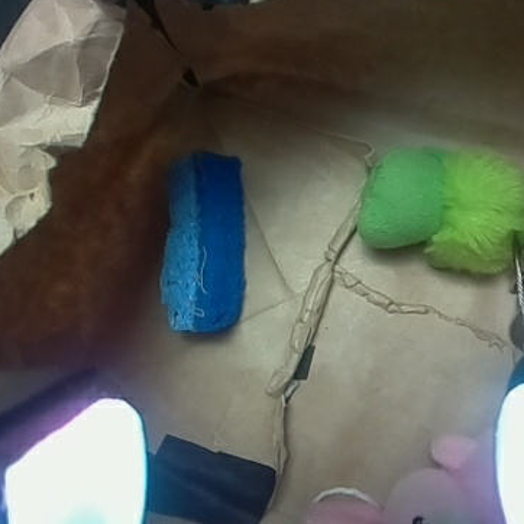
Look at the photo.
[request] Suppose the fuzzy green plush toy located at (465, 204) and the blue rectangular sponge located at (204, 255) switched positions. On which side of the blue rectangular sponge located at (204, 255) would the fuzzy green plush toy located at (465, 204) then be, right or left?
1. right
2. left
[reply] 2.
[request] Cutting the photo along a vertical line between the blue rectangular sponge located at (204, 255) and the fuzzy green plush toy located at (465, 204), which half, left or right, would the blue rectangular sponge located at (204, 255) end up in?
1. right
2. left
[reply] 2.
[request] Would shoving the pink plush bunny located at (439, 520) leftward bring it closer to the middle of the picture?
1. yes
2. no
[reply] 1.
